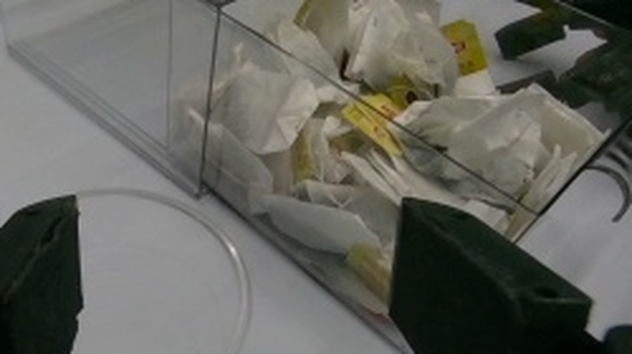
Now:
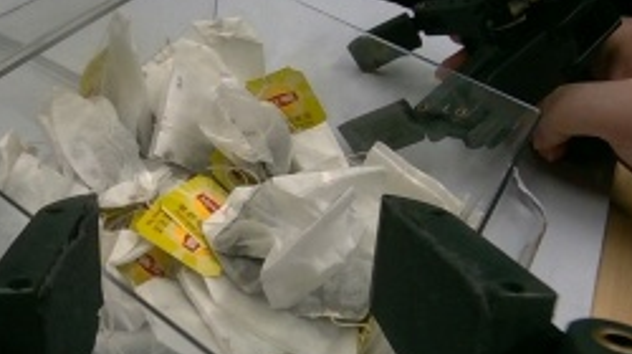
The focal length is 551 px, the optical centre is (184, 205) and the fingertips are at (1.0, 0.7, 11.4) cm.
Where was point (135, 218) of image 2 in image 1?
[337, 110]
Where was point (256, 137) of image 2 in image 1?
[435, 65]
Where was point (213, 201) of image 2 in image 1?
[392, 111]
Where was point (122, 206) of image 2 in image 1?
[327, 102]
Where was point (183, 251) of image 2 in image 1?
[375, 135]
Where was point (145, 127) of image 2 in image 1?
[339, 56]
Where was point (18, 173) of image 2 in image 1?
[247, 72]
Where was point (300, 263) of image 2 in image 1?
[478, 136]
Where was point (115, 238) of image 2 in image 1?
[322, 121]
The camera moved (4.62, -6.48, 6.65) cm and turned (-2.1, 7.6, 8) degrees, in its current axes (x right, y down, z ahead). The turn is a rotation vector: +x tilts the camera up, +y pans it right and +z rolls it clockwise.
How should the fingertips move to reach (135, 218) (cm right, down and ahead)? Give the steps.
Match in image 1: (337, 110)
Lens distortion: small
Corrected for the turn = (337, 110) rotated by (2.1, -7.6, -8) degrees = (246, 77)
Parallax in y = 77 - 218 = -141 px
Pixels from centre = 77 - 205 = -128 px
Depth = (focal length * move down - pixels from centre * move ahead) / parallax = (551 * (-6.48) - (-128) * 6.65) / (-141) = (-3570.48 - (-851.2)) / (-141) = -2719.28 / (-141) = 19.3 cm
Right of the camera = (x - centre x) * depth / focal length = (135 - 184) * 19.3 / 551 = -1.7 cm
Down from the camera = (y - centre y) * depth / focal length = (218 - 205) * 19.3 / 551 = 0.5 cm
Offset = (right, down, depth) - fingertips = (-1.7, 0.5, 19.3) - (1.0, 0.7, 11.4) = (-2.7, -0.2, 7.9) cm
Between the fingers? no
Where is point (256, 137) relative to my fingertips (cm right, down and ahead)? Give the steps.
Match in image 1: (435, 65)
Lens distortion: small
Corrected for the turn = (435, 65) rotated by (2.1, -7.6, -8) degrees = (332, 23)
Parallax in y = 23 - 137 = -114 px
Pixels from centre = 23 - 205 = -182 px
Depth = (focal length * move down - pixels from centre * move ahead) / parallax = (551 * (-6.48) - (-182) * 6.65) / (-114) = (-3570.48 - (-1210.3)) / (-114) = -2360.18 / (-114) = 20.7 cm
Right of the camera = (x - centre x) * depth / focal length = (256 - 184) * 20.7 / 551 = 2.7 cm
Down from the camera = (y - centre y) * depth / focal length = (137 - 205) * 20.7 / 551 = -2.6 cm
Offset = (right, down, depth) - fingertips = (2.7, -2.6, 20.7) - (1.0, 0.7, 11.4) = (1.7, -3.3, 9.3) cm
Between the fingers? no
